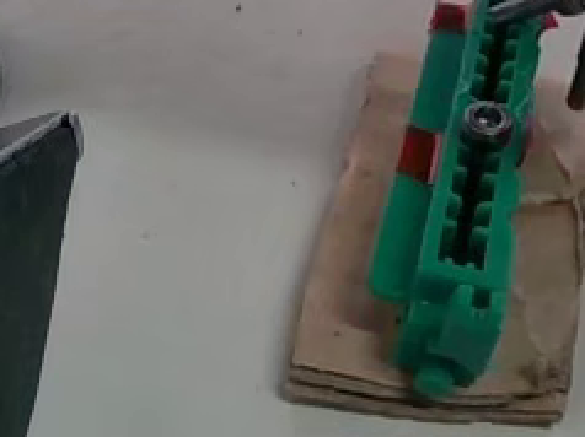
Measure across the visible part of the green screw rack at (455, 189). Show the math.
True span ≈ 1.3 cm
Edge pixels: (394, 181), (516, 197)
Span in pixels = √((516 - 394)² + (197 - 181)²) = 123 px
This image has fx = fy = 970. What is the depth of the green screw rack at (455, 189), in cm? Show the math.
Depth = focal length × true span / span in pixels = 970 × 1.3 / 123 = 10.3 cm
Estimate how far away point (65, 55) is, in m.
0.124
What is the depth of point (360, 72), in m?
0.127
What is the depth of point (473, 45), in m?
0.108
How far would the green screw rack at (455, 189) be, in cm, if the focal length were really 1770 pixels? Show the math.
Depth = focal length × true span / span in pixels = 1770 × 1.3 / 123 = 18.7 cm
